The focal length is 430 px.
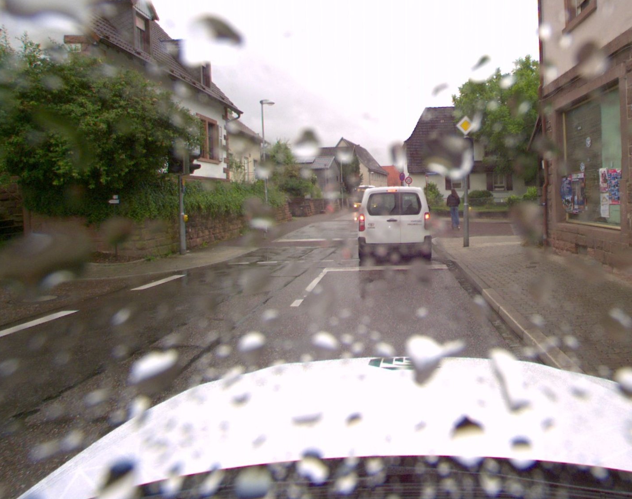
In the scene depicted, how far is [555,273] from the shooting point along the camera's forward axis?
6.72 m

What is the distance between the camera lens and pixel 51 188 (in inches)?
489

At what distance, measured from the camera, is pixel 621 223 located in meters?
5.92

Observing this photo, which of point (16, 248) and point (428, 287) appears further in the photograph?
point (16, 248)

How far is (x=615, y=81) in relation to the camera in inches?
231

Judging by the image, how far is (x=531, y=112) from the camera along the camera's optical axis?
2510cm

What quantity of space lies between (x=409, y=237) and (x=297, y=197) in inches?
1176

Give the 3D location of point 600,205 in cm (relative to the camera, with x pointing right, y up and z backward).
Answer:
(513, 73, -695)

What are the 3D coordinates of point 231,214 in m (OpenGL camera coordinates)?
(-3.21, 1.47, -18.28)

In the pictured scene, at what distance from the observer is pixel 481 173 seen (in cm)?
3414

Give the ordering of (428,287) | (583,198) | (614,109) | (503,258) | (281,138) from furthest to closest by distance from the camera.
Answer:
1. (281,138)
2. (428,287)
3. (503,258)
4. (583,198)
5. (614,109)

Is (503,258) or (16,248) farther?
(16,248)

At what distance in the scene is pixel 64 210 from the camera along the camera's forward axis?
12423 mm

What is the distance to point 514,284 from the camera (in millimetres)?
6237

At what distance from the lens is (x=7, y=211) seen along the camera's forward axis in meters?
14.5

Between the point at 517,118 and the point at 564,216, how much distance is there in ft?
74.9

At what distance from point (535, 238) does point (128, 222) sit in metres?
10.6

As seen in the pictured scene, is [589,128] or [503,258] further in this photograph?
[503,258]

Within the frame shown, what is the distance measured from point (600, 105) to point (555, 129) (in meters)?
1.65

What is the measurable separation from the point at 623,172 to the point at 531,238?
200 inches

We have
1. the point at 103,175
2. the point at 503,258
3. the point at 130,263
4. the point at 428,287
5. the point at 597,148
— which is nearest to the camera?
the point at 597,148

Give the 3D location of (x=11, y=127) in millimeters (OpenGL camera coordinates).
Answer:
(-6293, 2637, -10308)

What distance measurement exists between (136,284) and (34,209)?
317 centimetres
